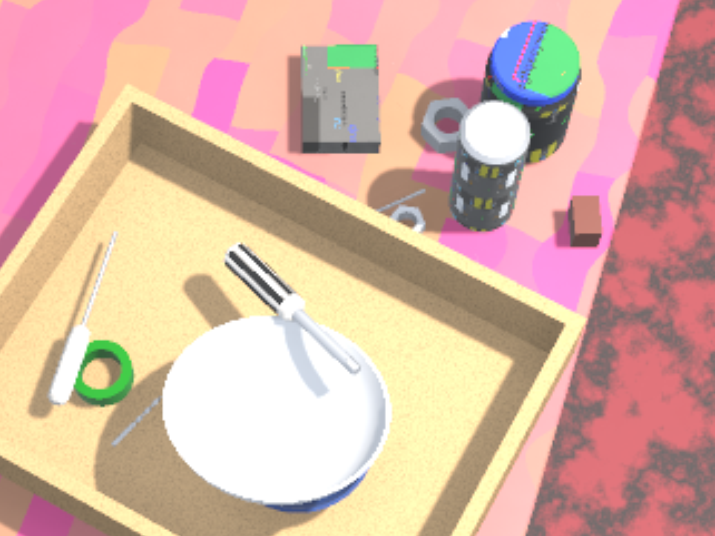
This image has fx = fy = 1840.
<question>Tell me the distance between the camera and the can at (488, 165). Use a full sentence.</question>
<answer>The distance from the camera to the can at (488, 165) comes out to 1.36 m.</answer>
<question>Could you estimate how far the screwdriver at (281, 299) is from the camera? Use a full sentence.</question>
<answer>Along the camera's viewing axis, the screwdriver at (281, 299) is 1.36 m out.</answer>
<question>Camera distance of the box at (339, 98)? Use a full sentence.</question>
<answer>Relative to the camera, the box at (339, 98) sits at a depth of 1.49 m.</answer>
